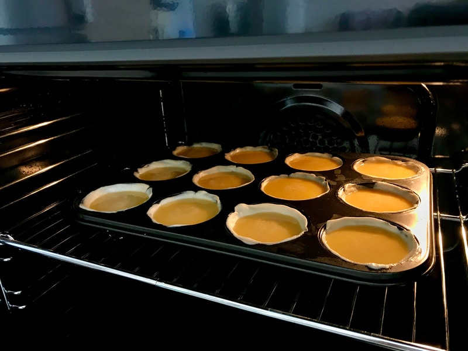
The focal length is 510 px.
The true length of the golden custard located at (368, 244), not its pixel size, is 71 mm.
